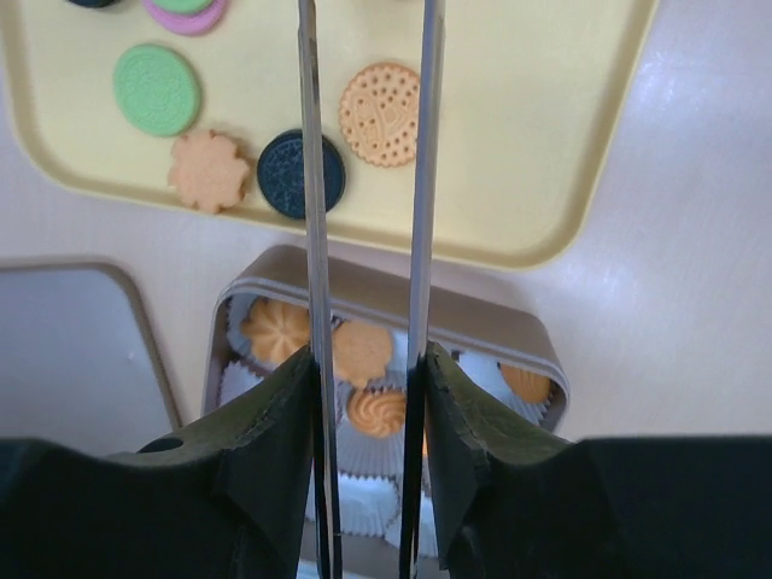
If the tray at (539, 71) slid sideways at a constant speed, which way, right or left, would get it out of the photo sooner? Right.
Which side of centre would the tray at (539, 71) appear on in a copy of this photo wrongly mirrored left-to-right twice, left or right? Right.
Which one, the tan round cookie at (379, 101) or the pink cookie at (188, 24), is not the rightmost of the two? The pink cookie.
In a horizontally flipped print of this photo, which half, left or right, should you tell a friend to check for the pink cookie at (188, 24)? Right.
If someone slid the green cookie at (157, 87) farther out on the gripper's same side, would it move right or left as seen by the camera? Left.
A gripper heading camera-left to come level with the green cookie at (157, 87) halts here. Which error is this, overshot or stopped short? Stopped short.
